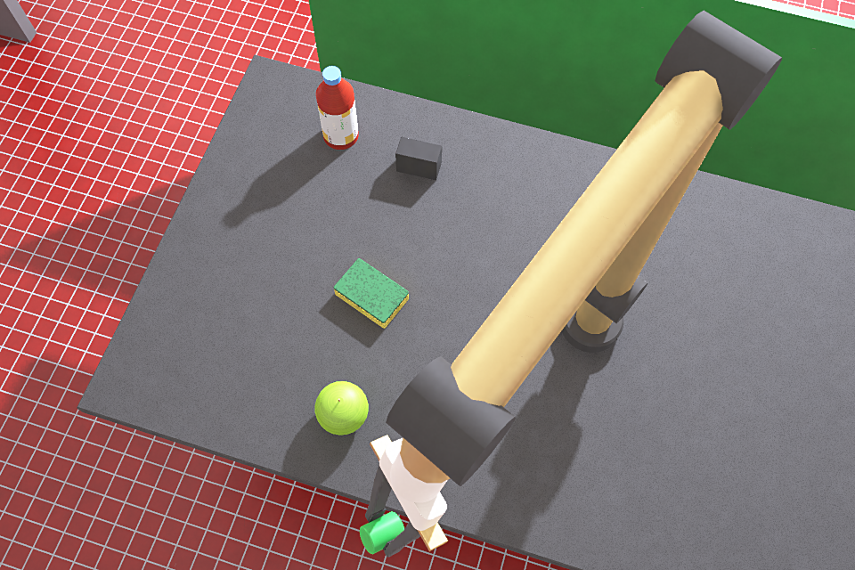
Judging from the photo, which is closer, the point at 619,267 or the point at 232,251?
the point at 619,267

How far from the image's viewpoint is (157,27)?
2430 millimetres

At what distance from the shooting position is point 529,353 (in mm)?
710

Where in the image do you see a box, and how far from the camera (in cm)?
(419, 158), 146.1 cm

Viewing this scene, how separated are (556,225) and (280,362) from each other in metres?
0.539

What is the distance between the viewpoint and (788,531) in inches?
49.58

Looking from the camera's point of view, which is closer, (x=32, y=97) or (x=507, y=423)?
(x=507, y=423)

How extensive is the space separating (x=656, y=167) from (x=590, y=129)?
128.1cm

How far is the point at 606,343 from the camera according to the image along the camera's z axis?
134.7cm

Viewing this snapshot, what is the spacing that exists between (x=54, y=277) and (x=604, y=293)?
4.902ft

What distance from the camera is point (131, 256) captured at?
2119 millimetres

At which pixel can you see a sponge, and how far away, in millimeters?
[371,293], 1384 millimeters

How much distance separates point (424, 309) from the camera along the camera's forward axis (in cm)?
140.5

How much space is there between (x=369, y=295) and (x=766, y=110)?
0.966 meters

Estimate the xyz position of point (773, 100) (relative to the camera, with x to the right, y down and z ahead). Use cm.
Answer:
(71.5, -38.2, 170.4)

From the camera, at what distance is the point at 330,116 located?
1442 millimetres

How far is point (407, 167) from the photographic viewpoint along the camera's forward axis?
4.910ft

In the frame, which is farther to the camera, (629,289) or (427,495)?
(629,289)

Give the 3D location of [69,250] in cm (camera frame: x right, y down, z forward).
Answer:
(-92.4, -8.8, 212.5)
